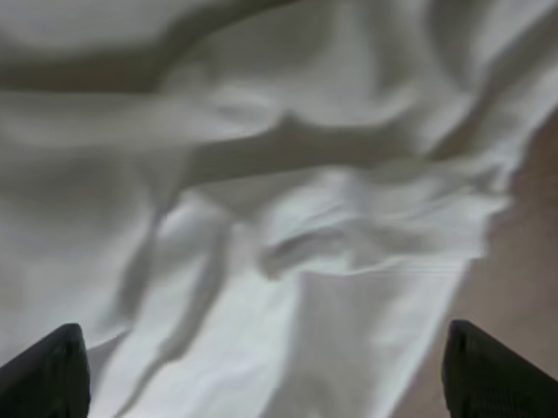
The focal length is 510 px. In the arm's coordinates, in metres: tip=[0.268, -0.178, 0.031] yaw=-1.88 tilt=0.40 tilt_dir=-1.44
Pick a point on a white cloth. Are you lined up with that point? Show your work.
White cloth: at (158, 104)
Going straight down, the gripper lands at: (206, 252)
Gap right in the picture ~ -0.010 m
Gap up in the picture ~ 0.040 m
Picture right, in the arm's axes = (cos(yaw), sin(yaw)) = (cos(-1.88), sin(-1.88)) = (-0.304, -0.953)
Picture up, in the arm's axes = (-sin(yaw), cos(yaw)) = (0.953, -0.304)
Move = gap right * picture right + gap up * picture up = -0.010 * (-0.304, -0.953) + 0.040 * (0.953, -0.304) = (0.041, -0.003) m
Goal = tip + move = (0.268, -0.178) + (0.041, -0.003) = (0.309, -0.181) m
Length of the move = sqrt(0.041**2 + (-0.003)**2) = 0.041 m
Lined up (within 0.02 m)? 0.041 >= 0.02, so no
